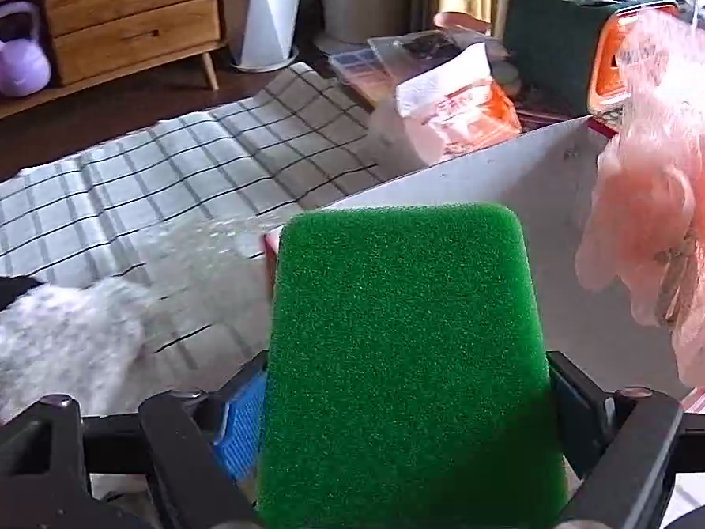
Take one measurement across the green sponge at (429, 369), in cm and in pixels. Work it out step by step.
Real span ≈ 6.3 cm
Opposite edges: (267, 375), (547, 365)
Span in the image = √((547 - 267)² + (375 - 365)²) = 280 px
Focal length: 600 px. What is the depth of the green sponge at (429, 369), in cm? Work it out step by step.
Distance = focal length × real span / span in the image = 600 × 6.3 / 280 = 13.5 cm
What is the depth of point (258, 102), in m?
0.684
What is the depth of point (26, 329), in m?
0.282
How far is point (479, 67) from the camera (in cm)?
56.5
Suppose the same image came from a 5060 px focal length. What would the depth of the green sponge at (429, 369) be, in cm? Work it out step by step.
Distance = focal length × real span / span in the image = 5060 × 6.3 / 280 = 113.8 cm
